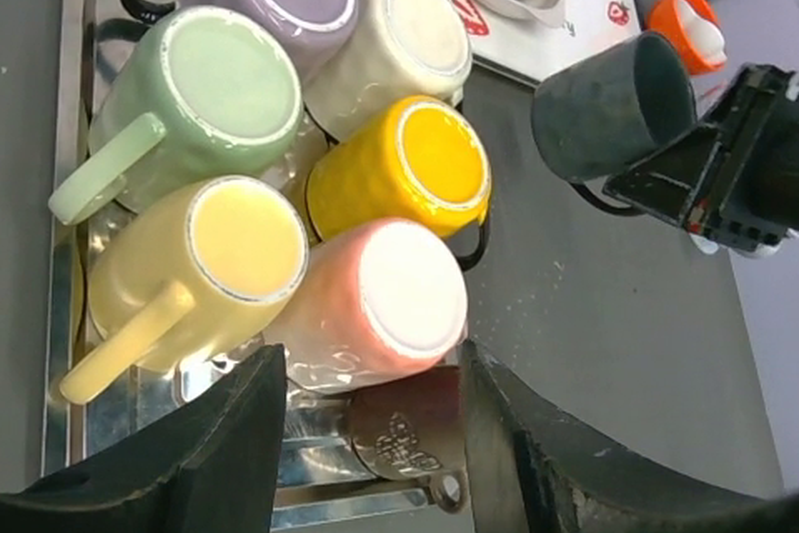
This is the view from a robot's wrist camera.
If this image were displayed mirrored, would the dark grey mug at column 611, row 109 show up on the left or right half? left
Suppose a camera move to centre the dark grey mug at column 611, row 109 is too small. Which side of centre will the dark grey mug at column 611, row 109 still be on, left or right? right
